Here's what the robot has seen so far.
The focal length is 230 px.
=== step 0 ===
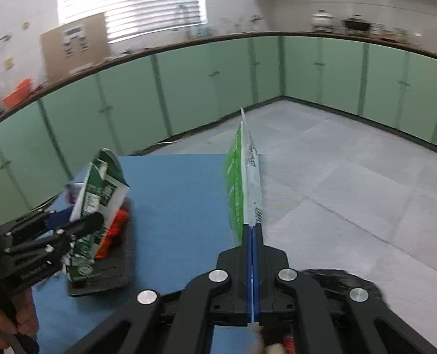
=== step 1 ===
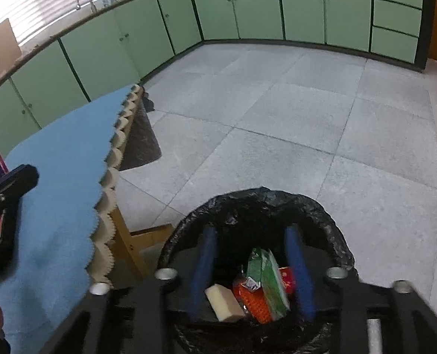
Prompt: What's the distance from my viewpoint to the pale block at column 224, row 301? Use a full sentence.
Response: From the look of it, the pale block at column 224, row 301 is 0.48 m from the camera.

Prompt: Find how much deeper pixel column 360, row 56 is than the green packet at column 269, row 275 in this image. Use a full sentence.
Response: With the green packet at column 269, row 275 set to zero depth, pixel column 360, row 56 sits at 0.90 m.

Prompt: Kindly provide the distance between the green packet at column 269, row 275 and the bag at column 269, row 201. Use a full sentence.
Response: The estimated distance from the bag at column 269, row 201 to the green packet at column 269, row 275 is 0.18 m.

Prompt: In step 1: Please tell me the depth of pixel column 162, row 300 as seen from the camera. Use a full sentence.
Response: The picture puts pixel column 162, row 300 at a depth of 0.07 m.

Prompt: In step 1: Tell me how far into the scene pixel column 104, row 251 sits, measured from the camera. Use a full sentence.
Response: The depth of pixel column 104, row 251 is 0.21 m.

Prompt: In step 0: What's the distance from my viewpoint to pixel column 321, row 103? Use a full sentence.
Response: The camera sees pixel column 321, row 103 at a depth of 2.05 m.

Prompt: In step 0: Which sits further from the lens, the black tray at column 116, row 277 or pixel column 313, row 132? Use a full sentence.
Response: Between pixel column 313, row 132 and the black tray at column 116, row 277, the one lying at greater depth is pixel column 313, row 132.

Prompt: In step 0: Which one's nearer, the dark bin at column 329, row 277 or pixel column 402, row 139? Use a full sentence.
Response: For the dark bin at column 329, row 277 versus pixel column 402, row 139, closer to the camera is the dark bin at column 329, row 277.

